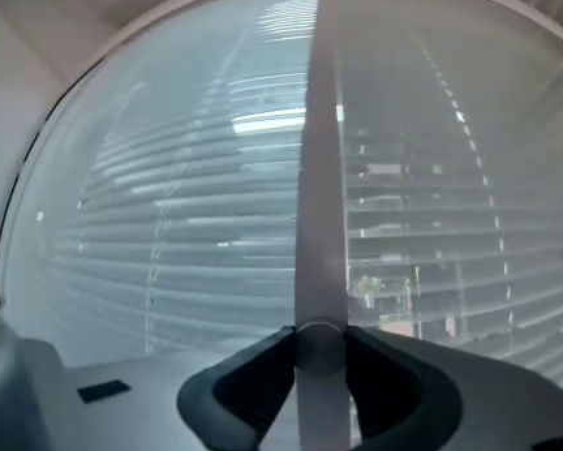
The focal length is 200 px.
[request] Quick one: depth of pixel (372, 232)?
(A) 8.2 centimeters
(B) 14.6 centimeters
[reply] (B)
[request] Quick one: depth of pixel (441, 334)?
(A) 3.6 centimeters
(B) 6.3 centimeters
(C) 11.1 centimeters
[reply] (C)
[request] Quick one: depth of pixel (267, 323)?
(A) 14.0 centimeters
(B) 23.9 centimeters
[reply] (A)
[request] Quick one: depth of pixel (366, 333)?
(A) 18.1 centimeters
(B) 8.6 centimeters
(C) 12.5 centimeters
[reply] (B)
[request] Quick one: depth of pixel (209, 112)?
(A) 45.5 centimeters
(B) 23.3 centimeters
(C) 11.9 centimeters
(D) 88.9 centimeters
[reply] (B)
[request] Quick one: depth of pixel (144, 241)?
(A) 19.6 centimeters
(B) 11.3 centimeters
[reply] (A)
